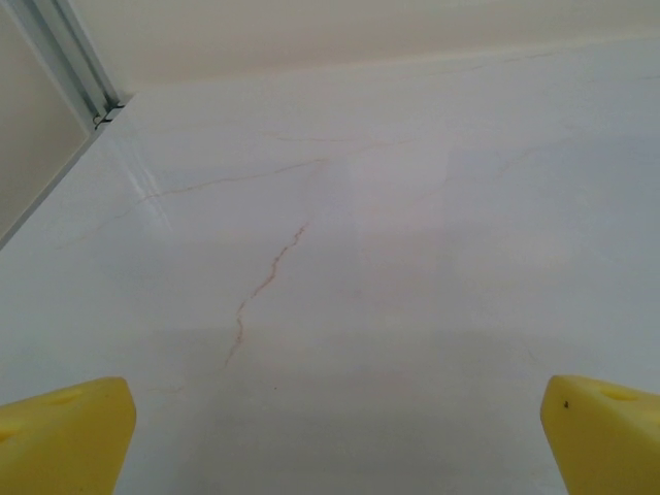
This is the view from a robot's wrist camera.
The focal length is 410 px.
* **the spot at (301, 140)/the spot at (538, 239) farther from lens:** The spot at (301, 140).
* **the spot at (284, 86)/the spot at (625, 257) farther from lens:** The spot at (284, 86).
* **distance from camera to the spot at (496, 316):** 18.7 centimeters.
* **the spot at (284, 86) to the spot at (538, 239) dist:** 27.5 centimeters.
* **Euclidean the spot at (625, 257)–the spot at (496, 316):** 7.6 centimeters.
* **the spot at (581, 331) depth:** 17.6 centimeters.
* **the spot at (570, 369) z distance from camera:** 16.5 centimeters.
